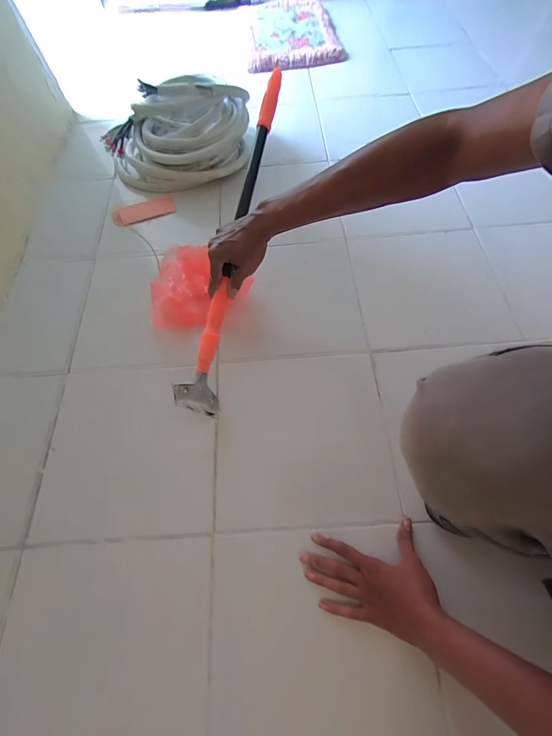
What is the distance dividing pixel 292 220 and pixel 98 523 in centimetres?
55.4

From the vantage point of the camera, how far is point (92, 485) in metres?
0.515

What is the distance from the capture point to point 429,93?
3.482ft

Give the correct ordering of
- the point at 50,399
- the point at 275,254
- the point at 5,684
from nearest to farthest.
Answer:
1. the point at 5,684
2. the point at 50,399
3. the point at 275,254

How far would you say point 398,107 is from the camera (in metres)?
1.088

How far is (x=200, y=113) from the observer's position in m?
0.734

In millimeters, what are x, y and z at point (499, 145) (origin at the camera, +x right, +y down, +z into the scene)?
(211, -211, 296)

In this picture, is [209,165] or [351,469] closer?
[351,469]

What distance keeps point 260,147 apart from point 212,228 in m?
0.375

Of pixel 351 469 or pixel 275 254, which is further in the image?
pixel 275 254

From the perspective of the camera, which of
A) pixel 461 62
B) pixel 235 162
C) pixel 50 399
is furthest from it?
pixel 461 62

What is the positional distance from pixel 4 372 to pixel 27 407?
0.095m

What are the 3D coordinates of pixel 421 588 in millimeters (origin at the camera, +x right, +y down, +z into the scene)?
(182, 276, 391)

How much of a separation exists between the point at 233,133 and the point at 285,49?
579 mm

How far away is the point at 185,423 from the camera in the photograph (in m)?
0.564

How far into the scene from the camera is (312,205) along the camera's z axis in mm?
440

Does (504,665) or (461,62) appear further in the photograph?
(461,62)

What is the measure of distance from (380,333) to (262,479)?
445 millimetres

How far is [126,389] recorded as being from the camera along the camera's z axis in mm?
596

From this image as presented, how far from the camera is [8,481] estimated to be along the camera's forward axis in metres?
0.523

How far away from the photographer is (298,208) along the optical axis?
1.463 feet

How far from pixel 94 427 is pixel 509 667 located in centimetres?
63.9

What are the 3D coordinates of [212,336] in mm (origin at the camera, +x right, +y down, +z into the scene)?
(-107, -53, 527)
